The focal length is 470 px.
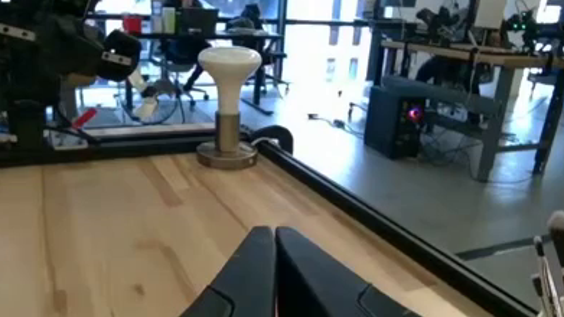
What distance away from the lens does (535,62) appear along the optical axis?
3.051 meters

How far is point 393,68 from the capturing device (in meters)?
4.140

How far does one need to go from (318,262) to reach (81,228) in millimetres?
475

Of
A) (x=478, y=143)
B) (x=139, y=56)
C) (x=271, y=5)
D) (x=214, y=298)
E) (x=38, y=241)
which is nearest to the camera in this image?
(x=214, y=298)

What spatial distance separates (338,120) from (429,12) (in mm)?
1246

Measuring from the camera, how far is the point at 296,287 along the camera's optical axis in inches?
3.28

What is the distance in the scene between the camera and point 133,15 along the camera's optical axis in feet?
13.341

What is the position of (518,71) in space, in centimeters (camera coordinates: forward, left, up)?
(330.8, -157.5, 58.3)

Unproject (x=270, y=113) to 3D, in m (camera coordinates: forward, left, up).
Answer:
(4.772, 0.129, 0.458)

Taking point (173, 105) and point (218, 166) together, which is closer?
point (218, 166)

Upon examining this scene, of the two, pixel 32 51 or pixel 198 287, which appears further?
pixel 32 51

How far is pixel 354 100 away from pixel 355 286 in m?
4.968

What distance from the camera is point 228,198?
61.7 centimetres

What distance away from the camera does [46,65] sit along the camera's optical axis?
0.515 m

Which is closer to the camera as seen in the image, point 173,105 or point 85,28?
point 85,28

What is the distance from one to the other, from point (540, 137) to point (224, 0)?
10.371ft

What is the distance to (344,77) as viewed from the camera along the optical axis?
218.11 inches

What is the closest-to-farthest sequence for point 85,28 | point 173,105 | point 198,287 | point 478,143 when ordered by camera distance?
point 198,287 < point 85,28 < point 478,143 < point 173,105

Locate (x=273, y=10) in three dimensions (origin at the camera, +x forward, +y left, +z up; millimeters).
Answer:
(5111, 106, 1593)

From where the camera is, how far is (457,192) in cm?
312.6

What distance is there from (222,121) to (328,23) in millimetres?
4801

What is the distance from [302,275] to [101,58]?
0.515 metres

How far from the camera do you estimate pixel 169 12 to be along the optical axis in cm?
410.9
